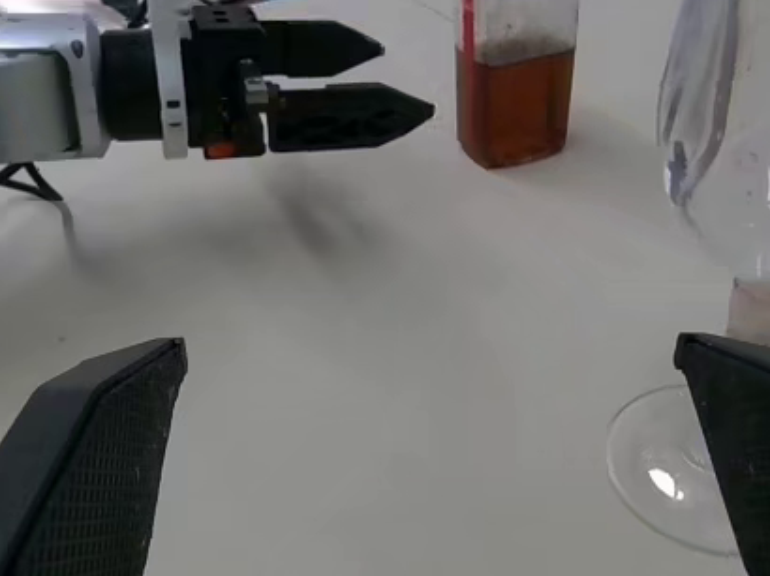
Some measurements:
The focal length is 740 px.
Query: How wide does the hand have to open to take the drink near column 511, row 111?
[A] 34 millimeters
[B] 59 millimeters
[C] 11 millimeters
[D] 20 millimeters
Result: B
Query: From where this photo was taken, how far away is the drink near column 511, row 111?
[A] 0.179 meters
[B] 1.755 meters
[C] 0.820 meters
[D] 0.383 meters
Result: D
